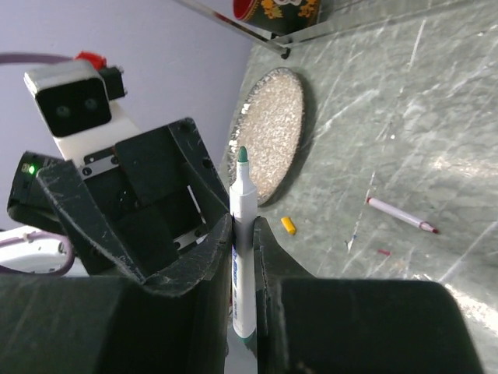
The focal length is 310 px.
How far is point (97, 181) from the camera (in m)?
0.20
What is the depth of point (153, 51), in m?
0.72
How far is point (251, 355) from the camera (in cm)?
50.9
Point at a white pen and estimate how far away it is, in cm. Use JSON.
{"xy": [376, 202], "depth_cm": 34.4}
